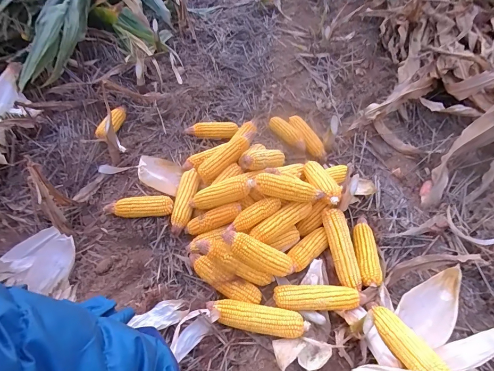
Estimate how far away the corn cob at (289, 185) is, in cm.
76.6
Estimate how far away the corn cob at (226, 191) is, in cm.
78.0
